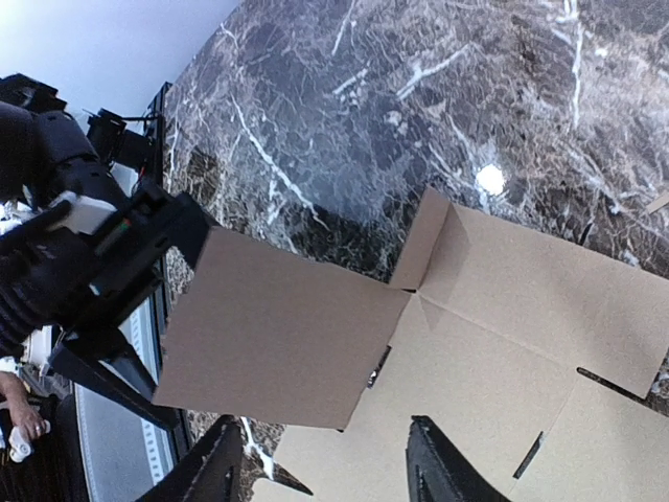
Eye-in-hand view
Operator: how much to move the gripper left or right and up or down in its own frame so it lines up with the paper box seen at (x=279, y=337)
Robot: Move the gripper 0.9 in left and 1.1 in down.
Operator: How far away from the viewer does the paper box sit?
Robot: 7.0 in or so.
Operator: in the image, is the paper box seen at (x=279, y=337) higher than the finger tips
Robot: Yes.
